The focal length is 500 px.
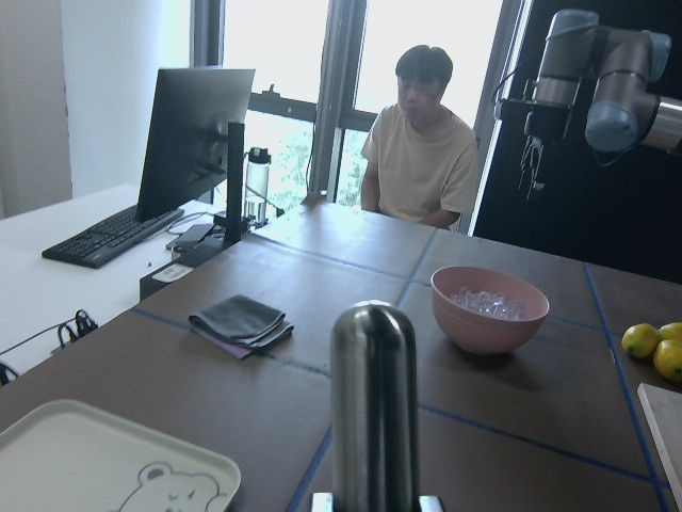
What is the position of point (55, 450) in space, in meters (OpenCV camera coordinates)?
(-0.310, 0.208, 0.536)

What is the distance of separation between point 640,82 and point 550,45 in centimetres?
17.3

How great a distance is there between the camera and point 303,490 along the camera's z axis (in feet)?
1.76

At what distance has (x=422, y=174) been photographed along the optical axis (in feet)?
6.42

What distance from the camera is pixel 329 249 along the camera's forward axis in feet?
3.91

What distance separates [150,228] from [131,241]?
0.334ft

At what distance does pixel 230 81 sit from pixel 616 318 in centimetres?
107.4

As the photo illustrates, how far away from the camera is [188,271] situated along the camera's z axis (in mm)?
1054

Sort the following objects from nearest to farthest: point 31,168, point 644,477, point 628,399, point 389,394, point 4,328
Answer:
point 389,394 → point 644,477 → point 628,399 → point 4,328 → point 31,168

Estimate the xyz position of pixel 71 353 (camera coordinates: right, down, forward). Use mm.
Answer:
(-380, 133, 697)

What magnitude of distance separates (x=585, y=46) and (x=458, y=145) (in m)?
1.03

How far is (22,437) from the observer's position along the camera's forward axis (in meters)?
0.55

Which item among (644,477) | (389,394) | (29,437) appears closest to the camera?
(389,394)

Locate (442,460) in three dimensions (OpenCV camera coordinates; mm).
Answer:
(123, 244, 601)

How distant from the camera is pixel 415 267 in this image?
45.45 inches

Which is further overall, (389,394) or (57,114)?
(57,114)

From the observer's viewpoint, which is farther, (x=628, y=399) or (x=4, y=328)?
(x=4, y=328)

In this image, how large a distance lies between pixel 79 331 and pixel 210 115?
0.63 meters

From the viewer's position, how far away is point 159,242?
133.9cm

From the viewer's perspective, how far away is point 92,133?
90.08 inches

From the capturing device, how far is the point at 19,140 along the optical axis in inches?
88.74

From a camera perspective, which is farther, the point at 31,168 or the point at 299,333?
the point at 31,168

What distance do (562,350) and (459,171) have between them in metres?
1.14
